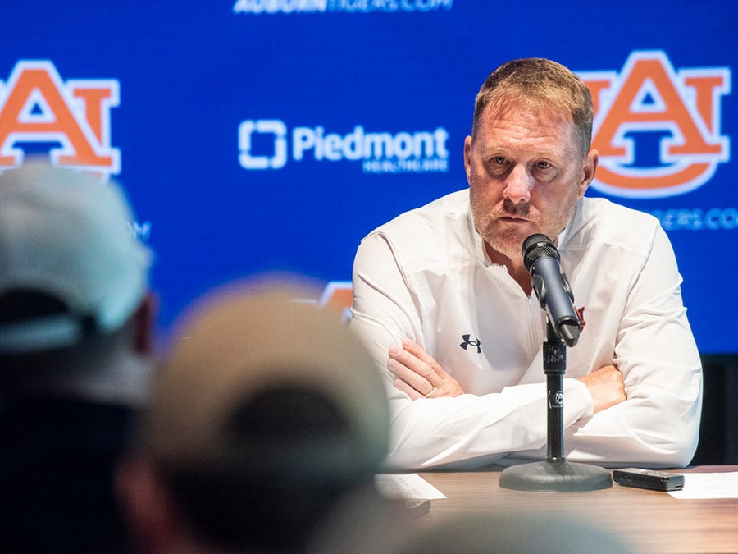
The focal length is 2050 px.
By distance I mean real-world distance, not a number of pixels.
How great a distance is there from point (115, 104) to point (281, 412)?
23.8 feet

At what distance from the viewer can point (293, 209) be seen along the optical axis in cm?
797

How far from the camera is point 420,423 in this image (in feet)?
15.7

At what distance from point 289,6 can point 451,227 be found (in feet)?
6.45

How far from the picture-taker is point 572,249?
19.6 feet

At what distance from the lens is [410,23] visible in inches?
311

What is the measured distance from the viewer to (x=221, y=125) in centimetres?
790

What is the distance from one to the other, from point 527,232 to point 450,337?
18.0 inches

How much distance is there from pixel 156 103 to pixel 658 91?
1.94m

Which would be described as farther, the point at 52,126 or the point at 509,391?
the point at 52,126

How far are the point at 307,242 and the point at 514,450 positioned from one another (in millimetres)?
3294

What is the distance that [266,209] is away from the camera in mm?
7970

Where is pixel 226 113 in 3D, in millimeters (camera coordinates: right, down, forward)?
(-547, -627, 7886)

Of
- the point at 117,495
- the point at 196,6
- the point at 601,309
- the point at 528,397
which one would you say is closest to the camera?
the point at 117,495

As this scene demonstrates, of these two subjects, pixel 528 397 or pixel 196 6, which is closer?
pixel 528 397

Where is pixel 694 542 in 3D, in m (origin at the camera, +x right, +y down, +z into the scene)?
(0.55, 0.45, 3.49)

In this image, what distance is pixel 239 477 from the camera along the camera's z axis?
71 cm

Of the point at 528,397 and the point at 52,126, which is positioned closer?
the point at 528,397

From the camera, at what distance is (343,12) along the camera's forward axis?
7.86m

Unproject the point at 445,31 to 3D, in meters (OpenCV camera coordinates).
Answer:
(0.29, -0.94, 7.91)

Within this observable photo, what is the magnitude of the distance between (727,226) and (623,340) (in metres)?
2.67

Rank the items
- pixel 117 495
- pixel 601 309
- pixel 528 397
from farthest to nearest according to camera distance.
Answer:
pixel 601 309
pixel 528 397
pixel 117 495

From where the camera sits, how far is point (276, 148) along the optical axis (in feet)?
26.0
